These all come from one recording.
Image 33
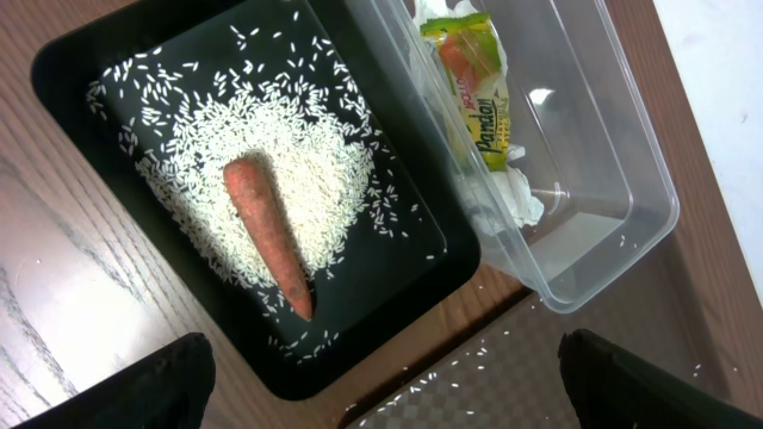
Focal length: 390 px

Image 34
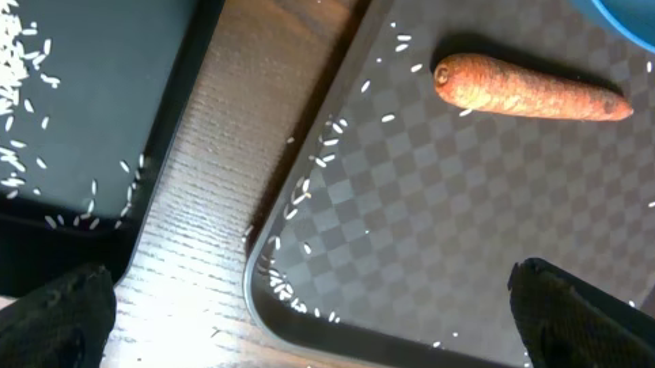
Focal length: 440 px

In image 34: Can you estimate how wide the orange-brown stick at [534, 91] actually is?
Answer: 0.9in.
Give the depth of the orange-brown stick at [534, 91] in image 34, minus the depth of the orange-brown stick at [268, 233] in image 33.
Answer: -2.1in.
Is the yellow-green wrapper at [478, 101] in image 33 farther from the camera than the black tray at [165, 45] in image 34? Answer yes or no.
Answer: Yes.
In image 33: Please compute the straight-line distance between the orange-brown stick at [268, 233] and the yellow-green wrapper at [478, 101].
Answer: 7.1in.
